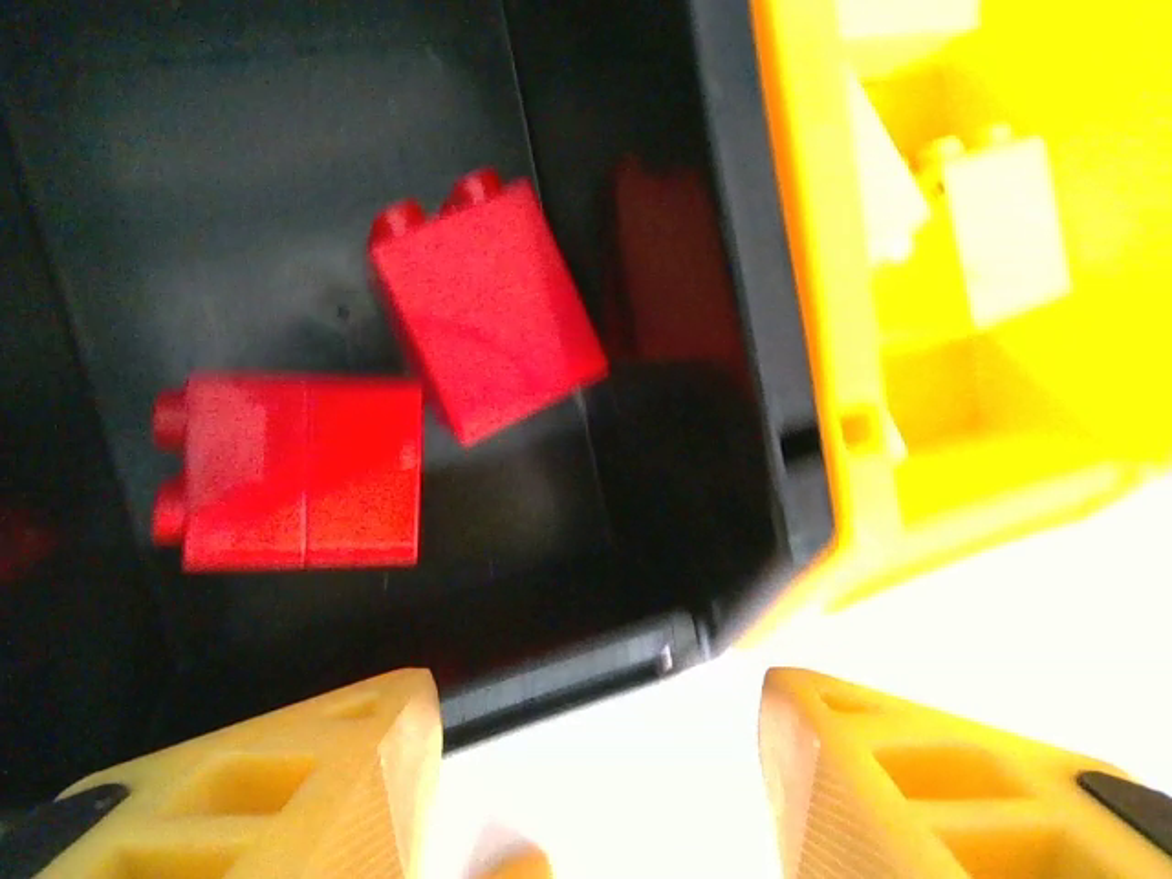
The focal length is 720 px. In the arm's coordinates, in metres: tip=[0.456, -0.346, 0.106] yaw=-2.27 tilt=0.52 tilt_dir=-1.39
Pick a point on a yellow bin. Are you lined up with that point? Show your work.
Yellow bin: at (975, 151)
Spot straight below the gripper: (482, 574)
Gap right in the image ~ 0.110 m
Gap up in the image ~ 0.096 m
Image right, in the arm's axes = (cos(yaw), sin(yaw)) = (cos(-2.27), sin(-2.27)) = (-0.644, -0.765)
Image up, in the arm's axes = (-sin(yaw), cos(yaw)) = (0.765, -0.644)
Move = gap right * image right + gap up * image up = 0.110 * (-0.644, -0.765) + 0.096 * (0.765, -0.644) = (0.003, -0.146) m
Goal = tip + move = (0.456, -0.346) + (0.003, -0.146) = (0.459, -0.492) m
Length of the move = sqrt(0.003**2 + (-0.146)**2) = 0.146 m
Lined up (within 0.02 m)? 0.146 >= 0.02, so no
